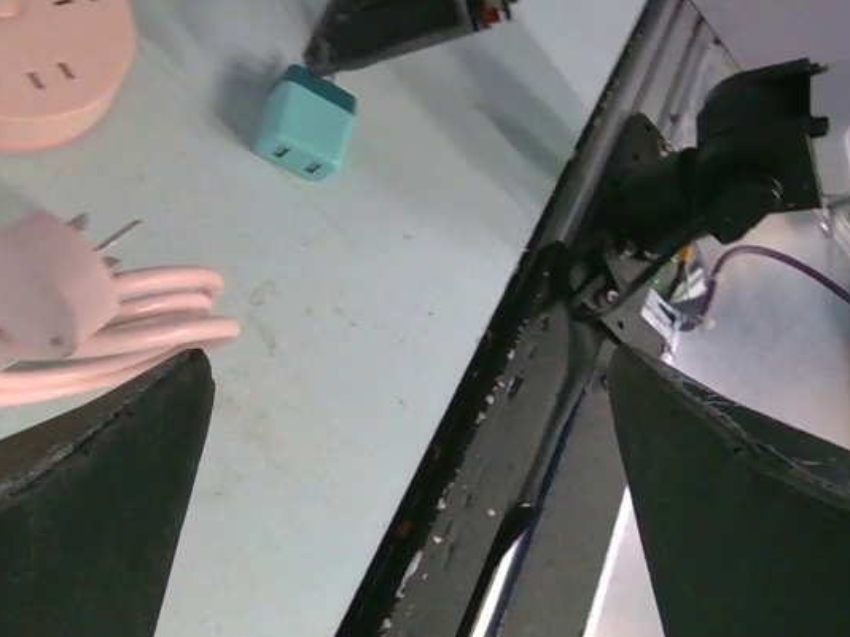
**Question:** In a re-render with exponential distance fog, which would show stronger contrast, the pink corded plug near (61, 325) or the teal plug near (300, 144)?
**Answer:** the pink corded plug

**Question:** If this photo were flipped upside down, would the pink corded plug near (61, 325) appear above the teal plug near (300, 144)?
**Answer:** yes

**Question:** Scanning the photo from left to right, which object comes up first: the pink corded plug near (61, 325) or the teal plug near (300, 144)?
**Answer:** the pink corded plug

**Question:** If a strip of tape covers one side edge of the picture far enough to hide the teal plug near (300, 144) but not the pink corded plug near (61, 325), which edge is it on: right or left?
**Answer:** right

